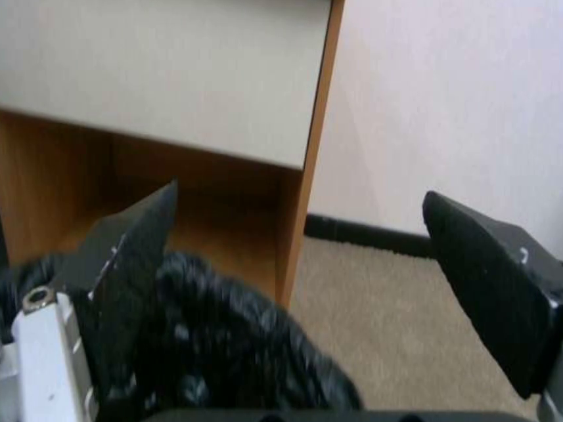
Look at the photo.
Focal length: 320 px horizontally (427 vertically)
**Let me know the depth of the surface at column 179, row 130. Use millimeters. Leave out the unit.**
365

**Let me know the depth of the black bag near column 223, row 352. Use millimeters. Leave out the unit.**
238

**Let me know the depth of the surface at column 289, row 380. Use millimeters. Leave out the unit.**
216

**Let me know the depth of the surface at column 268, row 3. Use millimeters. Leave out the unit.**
309

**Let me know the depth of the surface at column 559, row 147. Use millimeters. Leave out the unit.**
742

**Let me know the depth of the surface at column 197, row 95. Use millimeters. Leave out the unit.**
346

